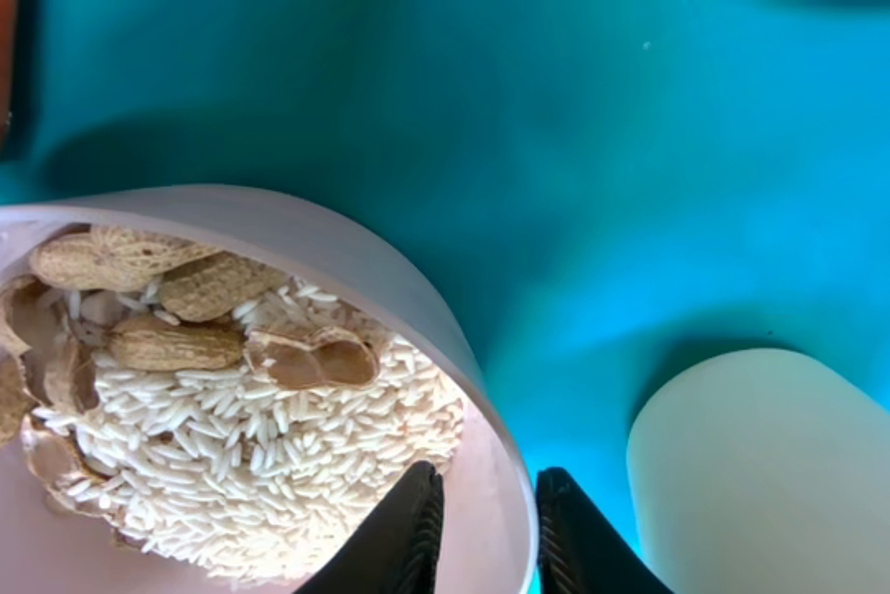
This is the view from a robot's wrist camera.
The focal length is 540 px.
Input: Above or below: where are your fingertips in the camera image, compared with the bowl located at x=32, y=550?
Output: Above
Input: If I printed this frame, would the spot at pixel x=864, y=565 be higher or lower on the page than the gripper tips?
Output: Lower
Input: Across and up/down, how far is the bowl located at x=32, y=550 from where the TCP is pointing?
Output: 0.096 meters to the left, then 0.025 meters down
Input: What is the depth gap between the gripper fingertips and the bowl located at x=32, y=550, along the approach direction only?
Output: Around 0.006 meters
